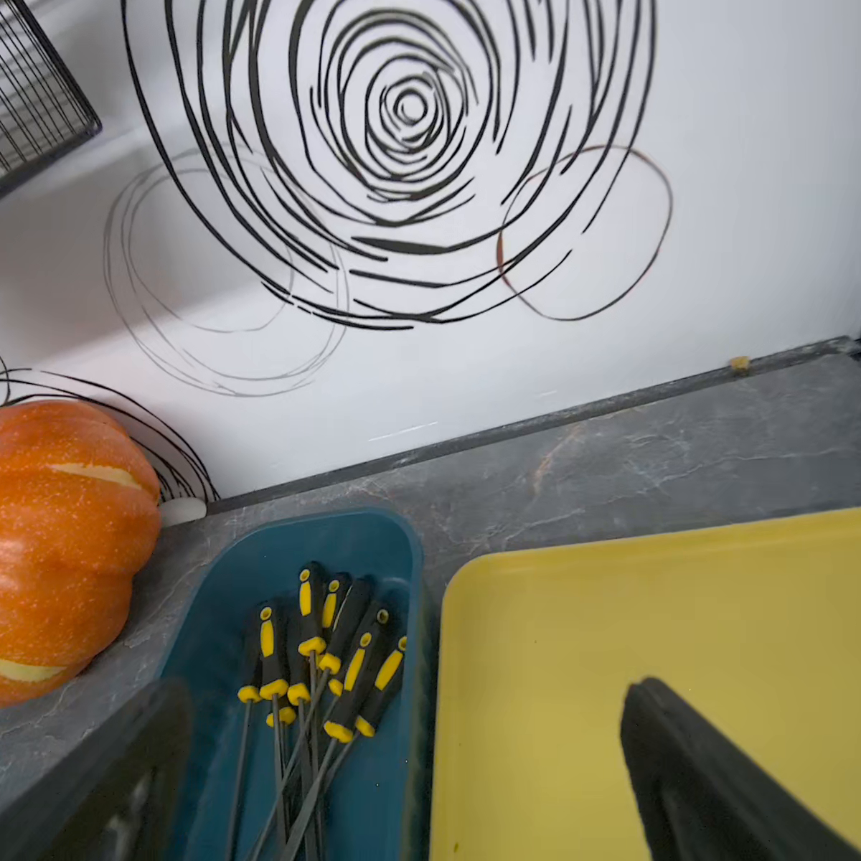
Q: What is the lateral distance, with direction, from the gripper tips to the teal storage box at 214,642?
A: For the teal storage box at 214,642: 5.3 in left.
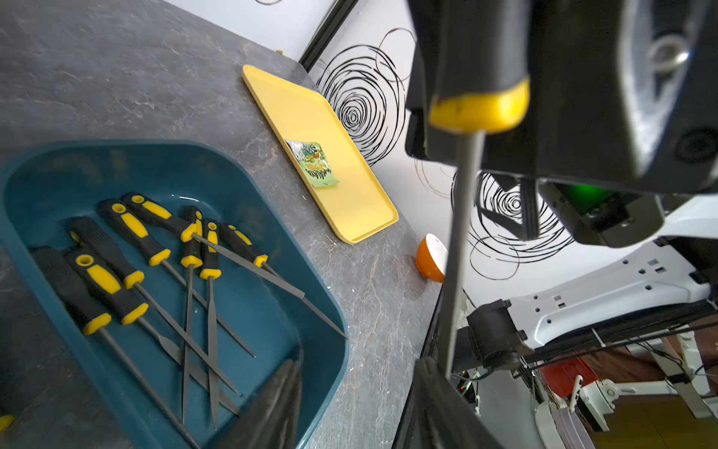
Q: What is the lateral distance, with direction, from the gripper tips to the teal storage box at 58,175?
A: For the teal storage box at 58,175: 8.3 in left.
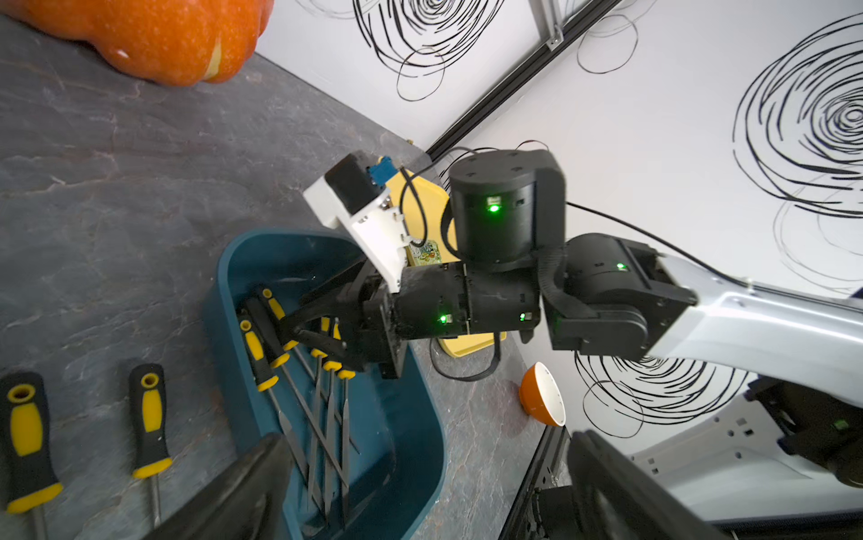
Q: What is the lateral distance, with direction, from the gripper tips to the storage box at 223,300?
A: For the storage box at 223,300: 5.2 in left.
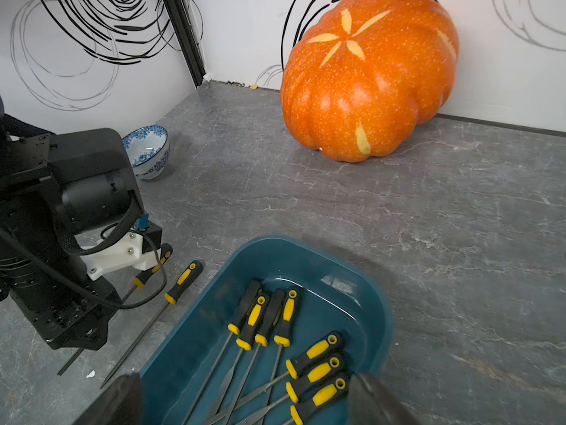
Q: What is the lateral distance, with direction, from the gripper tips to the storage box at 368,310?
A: For the storage box at 368,310: 4.5 in right.
